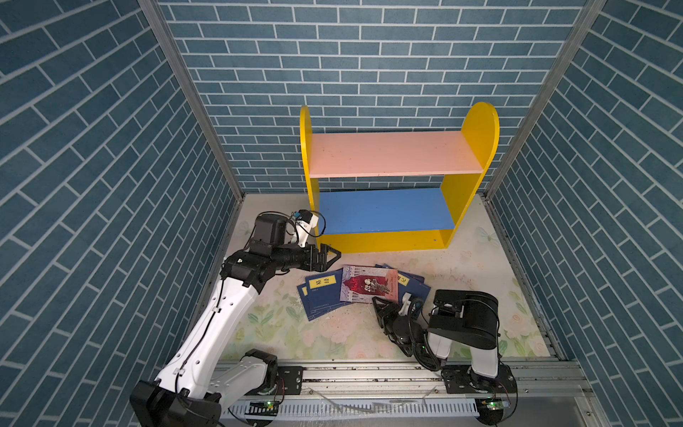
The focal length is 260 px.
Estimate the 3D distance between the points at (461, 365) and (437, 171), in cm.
57.2
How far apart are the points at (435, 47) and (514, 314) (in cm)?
90.2
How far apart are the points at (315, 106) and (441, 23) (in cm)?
46.9
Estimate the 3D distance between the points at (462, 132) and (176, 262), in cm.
101.8
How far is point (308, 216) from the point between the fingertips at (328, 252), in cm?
12.4
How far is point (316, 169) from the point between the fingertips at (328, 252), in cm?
23.4
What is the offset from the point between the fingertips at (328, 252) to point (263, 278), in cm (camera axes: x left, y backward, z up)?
10.5, 21.6, -2.3
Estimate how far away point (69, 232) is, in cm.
51.9
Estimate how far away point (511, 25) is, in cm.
76.8
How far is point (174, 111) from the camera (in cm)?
84.2
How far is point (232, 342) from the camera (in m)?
0.830
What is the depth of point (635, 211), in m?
0.623
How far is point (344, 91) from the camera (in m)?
0.914
